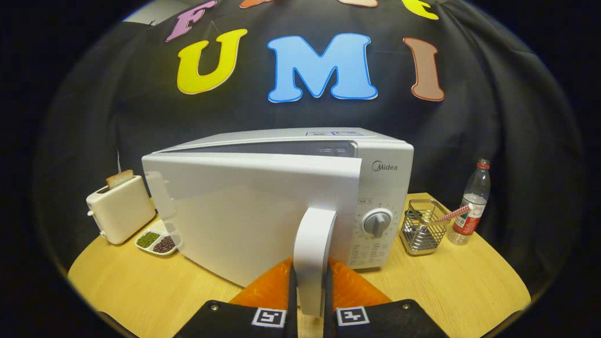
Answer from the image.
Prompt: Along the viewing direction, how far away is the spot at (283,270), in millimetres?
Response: 109 mm

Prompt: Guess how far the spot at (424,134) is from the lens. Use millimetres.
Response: 502 mm

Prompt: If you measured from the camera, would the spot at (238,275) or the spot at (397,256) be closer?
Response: the spot at (238,275)

